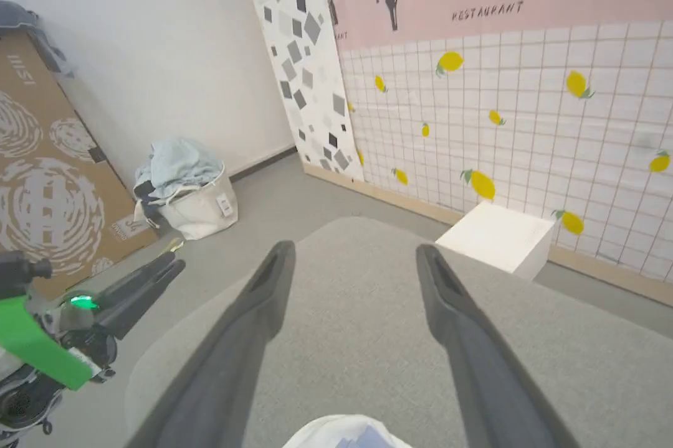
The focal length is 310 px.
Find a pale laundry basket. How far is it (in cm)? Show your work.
Position in the image: (199, 213)
Edges: (190, 185), (213, 232)
Size in pixels = sqrt((213 - 190)^2 + (232 - 185)^2) = 52 px
Physical size ≈ 23.2 cm
Depth = focal length * physical size / size in pixels = 310 * 23.2 / 52 = 138.3 cm
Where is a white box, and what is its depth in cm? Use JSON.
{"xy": [501, 237], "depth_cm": 78.1}
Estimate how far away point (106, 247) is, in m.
1.40
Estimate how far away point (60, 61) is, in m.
1.17
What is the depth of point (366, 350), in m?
0.37
